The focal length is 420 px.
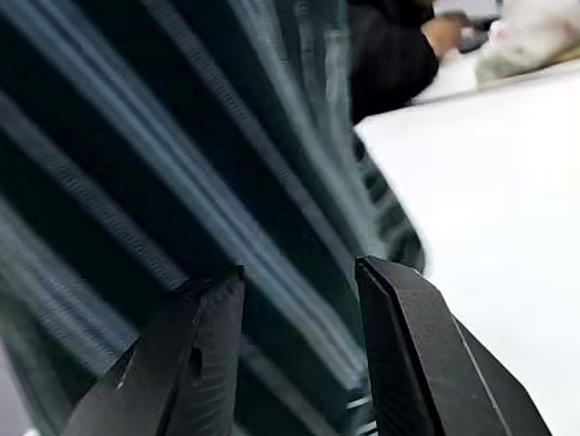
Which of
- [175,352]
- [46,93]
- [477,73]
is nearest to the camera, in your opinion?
[175,352]

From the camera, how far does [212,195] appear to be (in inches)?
4.33

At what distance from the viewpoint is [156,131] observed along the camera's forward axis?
4.05 inches

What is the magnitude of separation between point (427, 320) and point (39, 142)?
0.088m

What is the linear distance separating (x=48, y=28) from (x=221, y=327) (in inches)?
2.94

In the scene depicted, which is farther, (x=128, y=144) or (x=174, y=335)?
(x=128, y=144)

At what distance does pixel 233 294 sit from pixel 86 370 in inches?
1.80

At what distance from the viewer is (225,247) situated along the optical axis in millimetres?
112

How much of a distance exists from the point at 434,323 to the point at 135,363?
0.048m

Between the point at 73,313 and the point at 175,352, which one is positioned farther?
the point at 73,313

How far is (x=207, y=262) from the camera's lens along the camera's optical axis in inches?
4.27

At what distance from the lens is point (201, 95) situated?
0.108m

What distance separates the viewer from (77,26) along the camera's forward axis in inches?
3.75

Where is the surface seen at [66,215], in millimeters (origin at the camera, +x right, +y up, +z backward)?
(-51, 0, -94)

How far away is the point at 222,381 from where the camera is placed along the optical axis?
0.247ft

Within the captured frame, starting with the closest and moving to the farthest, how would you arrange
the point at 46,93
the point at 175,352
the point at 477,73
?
the point at 175,352
the point at 46,93
the point at 477,73

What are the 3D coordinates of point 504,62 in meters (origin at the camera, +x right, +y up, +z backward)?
(0.335, 0.240, -0.697)

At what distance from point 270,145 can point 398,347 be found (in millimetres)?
69

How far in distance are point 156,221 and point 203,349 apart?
4.5 centimetres

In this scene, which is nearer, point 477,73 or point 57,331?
point 57,331

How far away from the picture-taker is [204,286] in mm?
81

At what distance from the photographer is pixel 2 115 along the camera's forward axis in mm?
90

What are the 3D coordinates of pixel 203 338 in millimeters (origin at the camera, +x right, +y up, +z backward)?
(-15, -21, -69)
